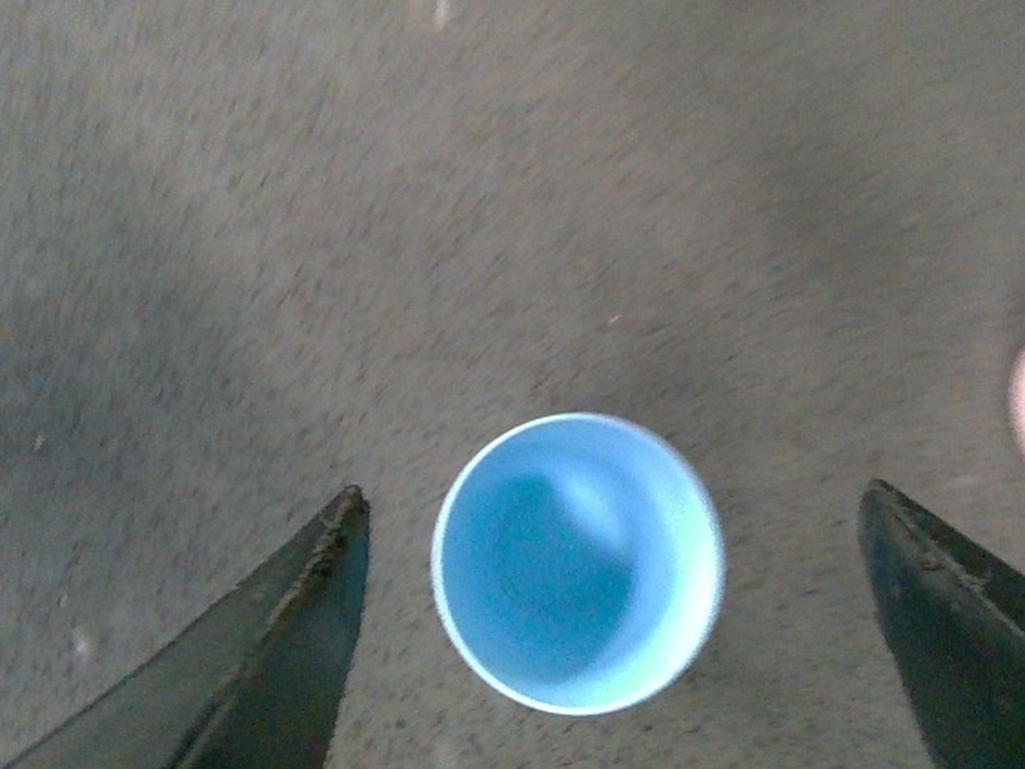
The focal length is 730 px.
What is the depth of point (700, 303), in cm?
31.3
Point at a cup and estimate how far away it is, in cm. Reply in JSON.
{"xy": [578, 558], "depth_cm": 25.7}
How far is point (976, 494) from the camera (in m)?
0.300
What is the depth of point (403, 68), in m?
0.332
